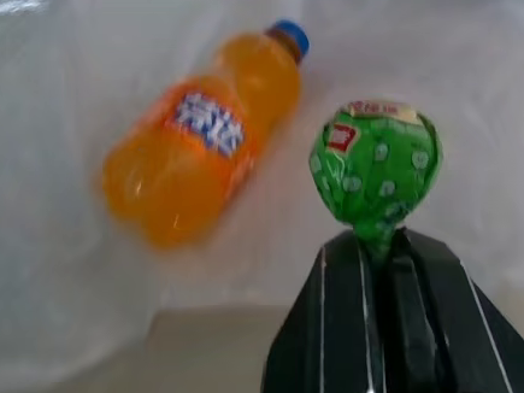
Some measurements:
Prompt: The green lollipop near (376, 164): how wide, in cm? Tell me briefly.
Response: Edge to edge, the green lollipop near (376, 164) spans 2.3cm.

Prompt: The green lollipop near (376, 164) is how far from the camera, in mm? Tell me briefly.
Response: The distance between the lens and the green lollipop near (376, 164) is 82mm.

